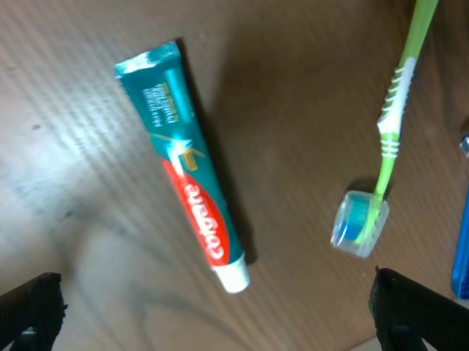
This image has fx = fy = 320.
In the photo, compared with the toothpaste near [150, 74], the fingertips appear lower.
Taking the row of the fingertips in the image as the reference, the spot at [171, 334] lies below it.
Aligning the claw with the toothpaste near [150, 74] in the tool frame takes 0.03 meters to the left and 0.05 meters up.
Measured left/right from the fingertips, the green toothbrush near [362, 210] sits 0.09 meters to the right.
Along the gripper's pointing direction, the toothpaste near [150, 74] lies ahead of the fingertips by 0.09 meters.
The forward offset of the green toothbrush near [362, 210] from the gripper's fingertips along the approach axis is 0.08 meters.
